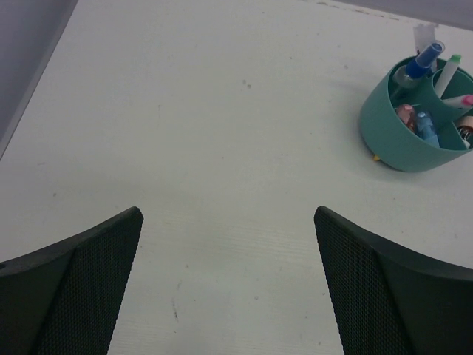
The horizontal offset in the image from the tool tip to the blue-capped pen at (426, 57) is 22.1 cm right.
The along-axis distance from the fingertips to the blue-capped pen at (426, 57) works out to 23.8 cm.
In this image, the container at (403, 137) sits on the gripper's right.
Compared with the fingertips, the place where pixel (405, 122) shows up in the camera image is higher.
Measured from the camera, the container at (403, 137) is 36.0 cm away.
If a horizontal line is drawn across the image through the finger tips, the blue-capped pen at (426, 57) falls above it.
